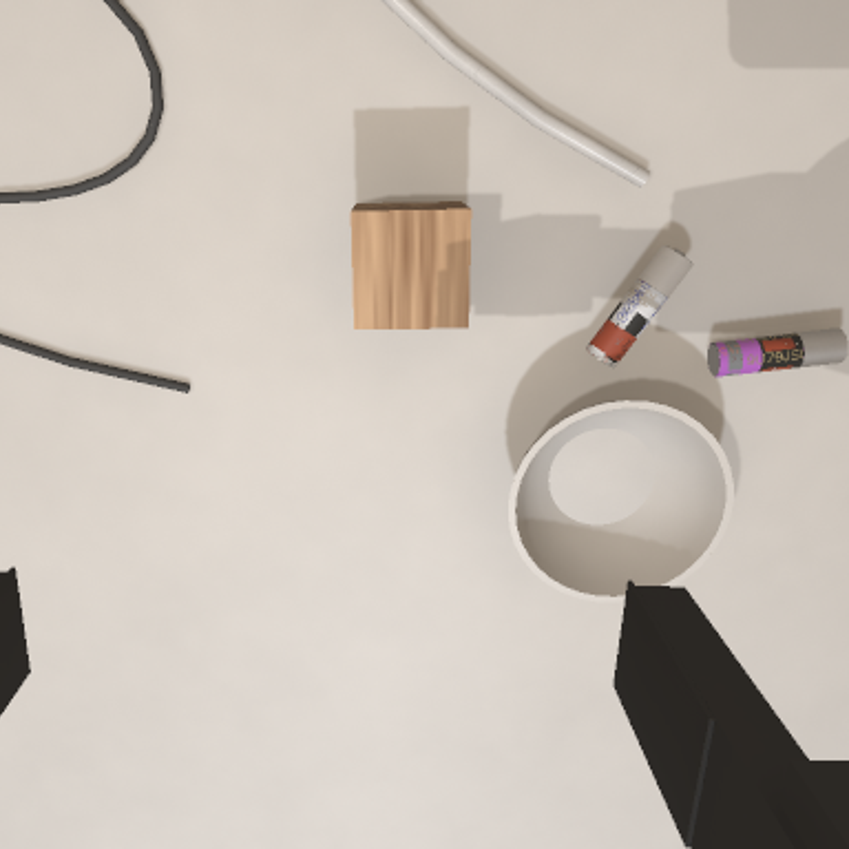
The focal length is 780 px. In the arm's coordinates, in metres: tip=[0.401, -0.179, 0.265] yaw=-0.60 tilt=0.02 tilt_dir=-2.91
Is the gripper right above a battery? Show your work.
Battery: at (640, 306)
Going straight down, the gripper lands at: (366, 319)
Error right in the picture ≈ 0.106 m
Error up in the picture ≈ 0.002 m
Picture right, in the arm's axes = (cos(yaw), sin(yaw)) = (cos(-0.60), sin(-0.60)) = (0.825, -0.565)
Picture up, in the arm's axes = (-sin(yaw), cos(yaw)) = (0.565, 0.825)
Move = error right · picture right + error up · picture up = 0.106 · (0.825, -0.565) + 0.002 · (0.565, 0.825) = (0.089, -0.058) m
Target = tip + move = (0.401, -0.179) + (0.089, -0.058) = (0.490, -0.237) m
Distance to move = √(0.089² + (-0.058)²) = 0.106 m
Lined up (within 0.02 m)? 0.106 ≥ 0.02, so no
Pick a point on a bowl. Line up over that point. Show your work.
Bowl: at (620, 500)
Going straight down, the gripper lands at: (366, 319)
Error right in the picture ≈ 0.113 m
Error up in the picture ≈ -0.087 m
Picture right, in the arm's axes = (cos(yaw), sin(yaw)) = (cos(-0.60), sin(-0.60)) = (0.825, -0.565)
Picture up, in the arm's axes = (-sin(yaw), cos(yaw)) = (0.565, 0.825)
Move = error right · picture right + error up · picture up = 0.113 · (0.825, -0.565) + (-0.087) · (0.565, 0.825) = (0.044, -0.136) m
Target = tip + move = (0.401, -0.179) + (0.044, -0.136) = (0.445, -0.315) m
Distance to move = √(0.044² + (-0.136)²) = 0.143 m
Lined up to begin with (within 0.02 m)? 0.143 ≥ 0.02, so no
